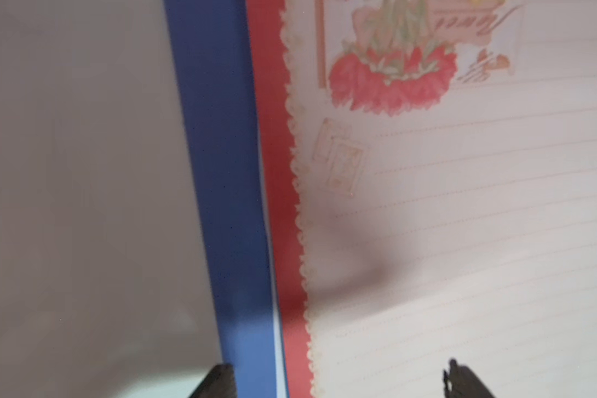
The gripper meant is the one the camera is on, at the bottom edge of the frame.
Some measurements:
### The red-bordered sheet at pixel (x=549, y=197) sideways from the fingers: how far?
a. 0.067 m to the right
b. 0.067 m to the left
a.

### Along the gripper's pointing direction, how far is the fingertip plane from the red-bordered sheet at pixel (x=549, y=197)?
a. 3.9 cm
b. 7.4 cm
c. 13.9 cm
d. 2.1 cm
a.

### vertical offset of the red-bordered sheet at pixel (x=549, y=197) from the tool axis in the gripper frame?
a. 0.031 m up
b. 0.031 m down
a.

